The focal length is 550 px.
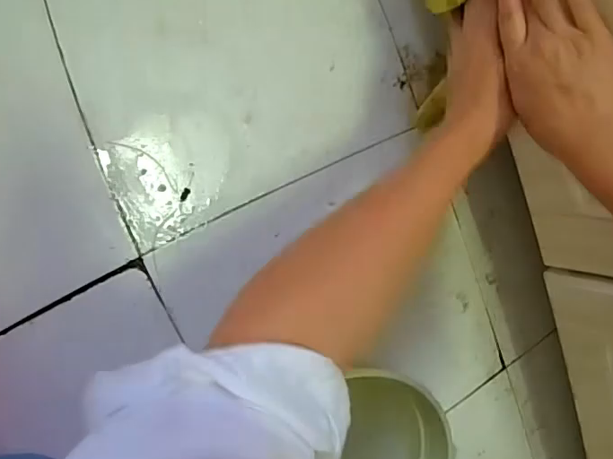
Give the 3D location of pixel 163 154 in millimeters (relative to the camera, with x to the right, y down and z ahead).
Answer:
(-122, -62, 452)

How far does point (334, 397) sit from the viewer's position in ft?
0.88

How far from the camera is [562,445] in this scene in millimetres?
640

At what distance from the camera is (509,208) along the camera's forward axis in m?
0.57

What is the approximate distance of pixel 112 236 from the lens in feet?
1.45

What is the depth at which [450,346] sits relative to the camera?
56.2 centimetres

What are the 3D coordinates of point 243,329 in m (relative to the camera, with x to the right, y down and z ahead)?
(-0.034, 0.052, 0.288)

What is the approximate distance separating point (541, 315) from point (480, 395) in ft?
0.40

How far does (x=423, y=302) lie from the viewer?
0.54 metres

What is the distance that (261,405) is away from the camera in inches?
9.11

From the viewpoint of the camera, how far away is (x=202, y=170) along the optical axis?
0.46 meters

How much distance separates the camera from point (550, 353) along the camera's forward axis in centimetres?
61.3

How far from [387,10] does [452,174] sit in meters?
0.25

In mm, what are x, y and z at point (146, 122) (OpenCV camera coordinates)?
(-137, -89, 445)

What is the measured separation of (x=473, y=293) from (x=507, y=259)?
56mm

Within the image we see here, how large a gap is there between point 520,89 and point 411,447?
35.9 cm
